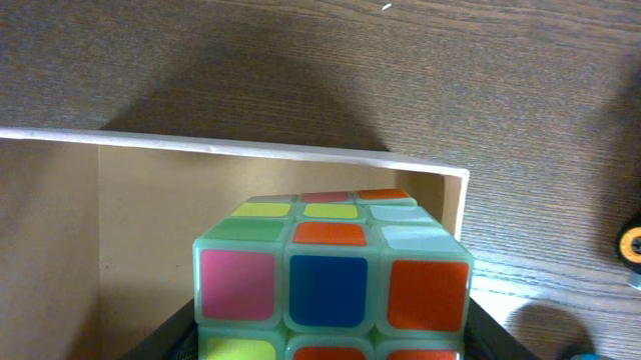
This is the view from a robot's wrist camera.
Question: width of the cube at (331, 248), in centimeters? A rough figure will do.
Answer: approximately 2 cm

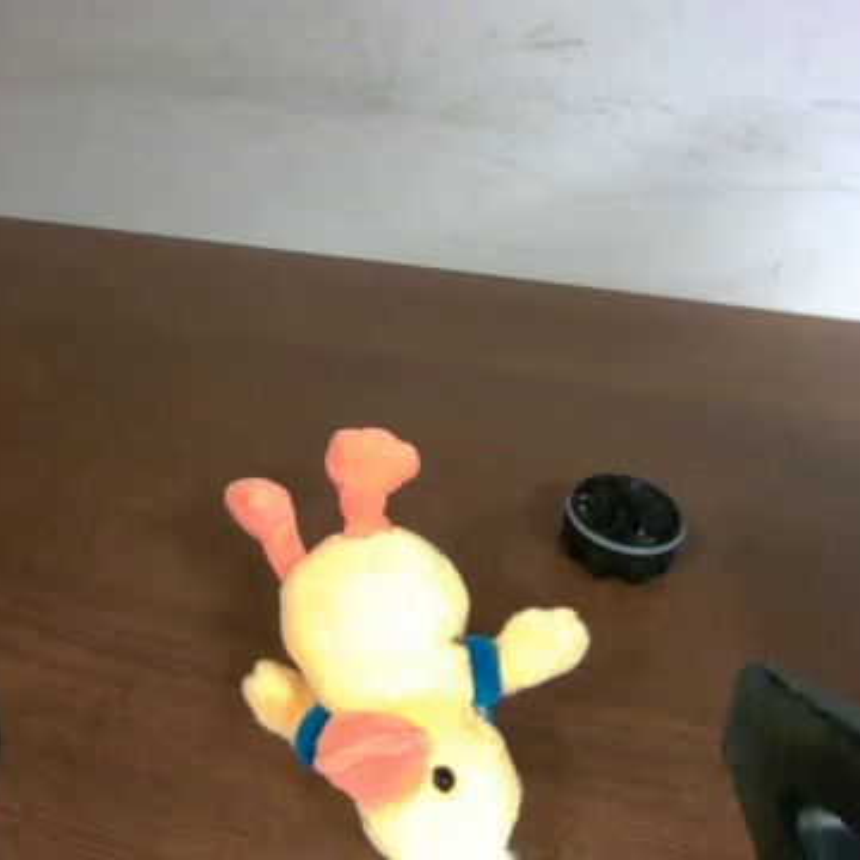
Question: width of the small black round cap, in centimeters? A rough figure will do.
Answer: approximately 5 cm

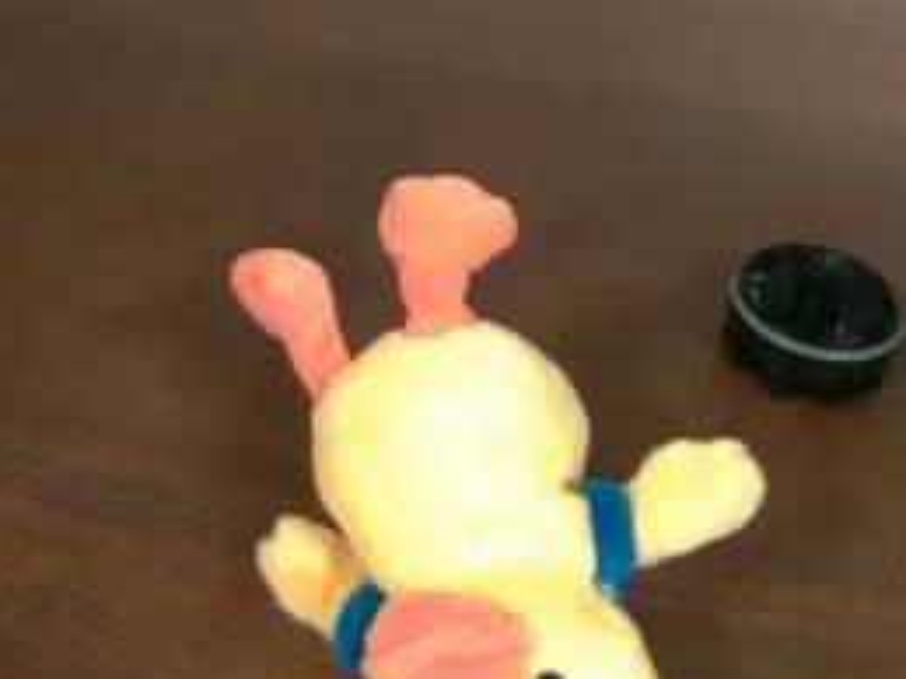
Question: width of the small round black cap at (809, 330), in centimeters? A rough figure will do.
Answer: approximately 5 cm

